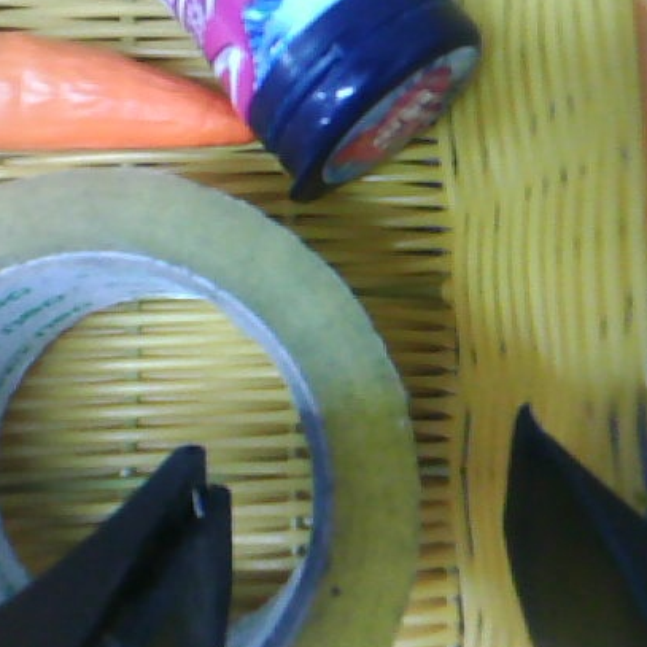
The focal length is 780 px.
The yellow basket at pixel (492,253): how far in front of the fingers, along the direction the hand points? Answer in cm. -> Around 6.1 centimeters.
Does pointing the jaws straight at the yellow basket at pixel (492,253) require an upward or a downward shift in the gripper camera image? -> Up.
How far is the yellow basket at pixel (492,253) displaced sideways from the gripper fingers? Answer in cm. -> 2.7 centimeters to the right.
